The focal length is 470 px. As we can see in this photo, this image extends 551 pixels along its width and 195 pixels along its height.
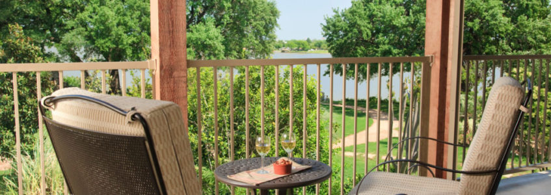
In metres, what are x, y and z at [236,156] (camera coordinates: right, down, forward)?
(-0.71, 1.06, 8.57)

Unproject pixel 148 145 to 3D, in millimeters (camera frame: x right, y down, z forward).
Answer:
(-258, 99, 964)

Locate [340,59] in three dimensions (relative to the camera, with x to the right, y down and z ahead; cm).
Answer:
(39, -23, 282)

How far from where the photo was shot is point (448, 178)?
3291 mm

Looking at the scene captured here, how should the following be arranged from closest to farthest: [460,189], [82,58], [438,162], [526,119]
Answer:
1. [460,189]
2. [438,162]
3. [526,119]
4. [82,58]

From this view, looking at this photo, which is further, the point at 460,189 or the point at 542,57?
the point at 542,57

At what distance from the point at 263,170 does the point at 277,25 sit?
50.7 feet

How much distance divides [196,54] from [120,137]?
14.4 m

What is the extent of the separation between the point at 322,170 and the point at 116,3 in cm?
1393

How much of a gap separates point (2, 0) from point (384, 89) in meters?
11.1

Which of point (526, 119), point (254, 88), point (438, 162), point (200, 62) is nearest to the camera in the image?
point (200, 62)

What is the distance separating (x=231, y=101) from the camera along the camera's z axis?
2.64m

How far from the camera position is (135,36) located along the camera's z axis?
48.4 ft

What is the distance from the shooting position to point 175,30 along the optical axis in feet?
7.64

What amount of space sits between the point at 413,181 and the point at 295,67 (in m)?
5.25

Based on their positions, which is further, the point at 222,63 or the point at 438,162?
the point at 438,162

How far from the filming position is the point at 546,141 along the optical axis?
8.95 m

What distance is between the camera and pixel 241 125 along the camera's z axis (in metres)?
8.04

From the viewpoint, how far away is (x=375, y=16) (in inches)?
647

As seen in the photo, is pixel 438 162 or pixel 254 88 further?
pixel 254 88

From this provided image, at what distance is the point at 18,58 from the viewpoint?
11.2 metres

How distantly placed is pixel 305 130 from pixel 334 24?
14.3 metres

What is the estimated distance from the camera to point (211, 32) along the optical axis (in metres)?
15.2
